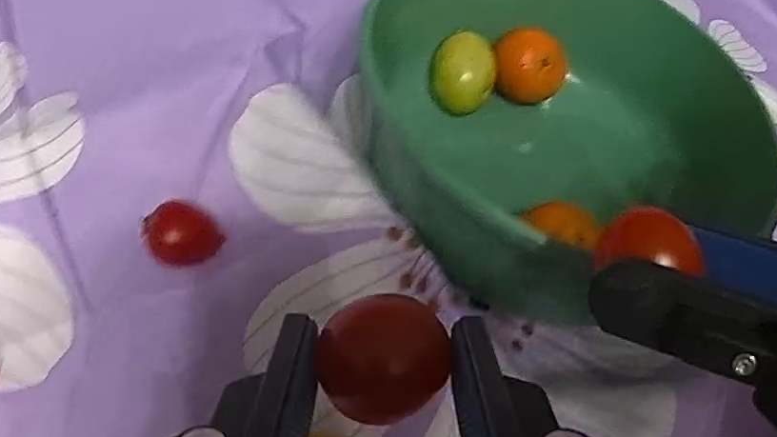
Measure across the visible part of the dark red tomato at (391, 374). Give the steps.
Actual span: about 2.6 cm
Edges: (355, 302), (411, 414)
Apparent span = sqrt((411 - 355)^2 + (414 - 302)^2) = 125 px
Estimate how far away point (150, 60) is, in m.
0.291
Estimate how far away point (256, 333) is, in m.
0.222
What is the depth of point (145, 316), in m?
0.218
